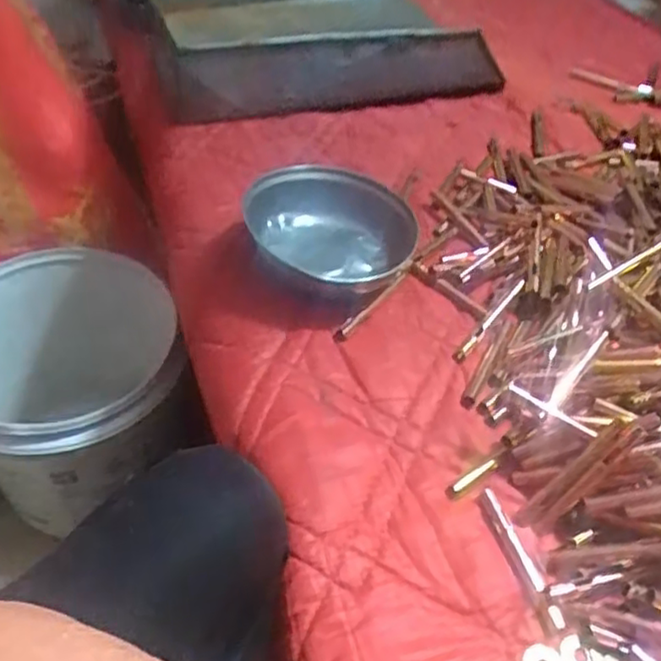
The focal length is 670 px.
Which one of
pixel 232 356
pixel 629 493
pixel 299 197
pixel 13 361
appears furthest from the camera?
pixel 13 361

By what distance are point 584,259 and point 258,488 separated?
13.80 inches

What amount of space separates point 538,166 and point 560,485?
1.211 feet

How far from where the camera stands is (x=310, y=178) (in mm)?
575

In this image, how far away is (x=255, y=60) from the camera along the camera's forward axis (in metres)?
0.617

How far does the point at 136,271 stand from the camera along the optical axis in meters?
0.836

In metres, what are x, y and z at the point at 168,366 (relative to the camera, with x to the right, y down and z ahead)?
(-0.156, 0.035, 0.648)

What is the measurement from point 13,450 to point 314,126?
1.459ft

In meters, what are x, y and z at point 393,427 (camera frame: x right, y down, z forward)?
(0.043, 0.066, 0.459)

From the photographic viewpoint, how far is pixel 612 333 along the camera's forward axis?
466mm

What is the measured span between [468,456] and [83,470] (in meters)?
0.437

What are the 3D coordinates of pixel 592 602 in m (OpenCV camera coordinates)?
(0.148, 0.154, 0.381)

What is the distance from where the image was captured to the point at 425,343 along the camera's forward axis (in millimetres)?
503

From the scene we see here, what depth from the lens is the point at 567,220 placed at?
0.605 meters

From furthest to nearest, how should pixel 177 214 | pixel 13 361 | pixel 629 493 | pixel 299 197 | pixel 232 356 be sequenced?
1. pixel 13 361
2. pixel 177 214
3. pixel 299 197
4. pixel 232 356
5. pixel 629 493

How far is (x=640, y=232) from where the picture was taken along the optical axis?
0.574 meters

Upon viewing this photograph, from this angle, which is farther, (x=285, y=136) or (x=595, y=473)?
(x=285, y=136)

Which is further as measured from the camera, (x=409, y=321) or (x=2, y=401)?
(x=2, y=401)

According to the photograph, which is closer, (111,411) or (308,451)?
(308,451)

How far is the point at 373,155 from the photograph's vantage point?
0.744 meters

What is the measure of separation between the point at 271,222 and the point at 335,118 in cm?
20.2

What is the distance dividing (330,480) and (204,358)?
0.502ft

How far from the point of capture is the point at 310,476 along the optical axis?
0.422 m
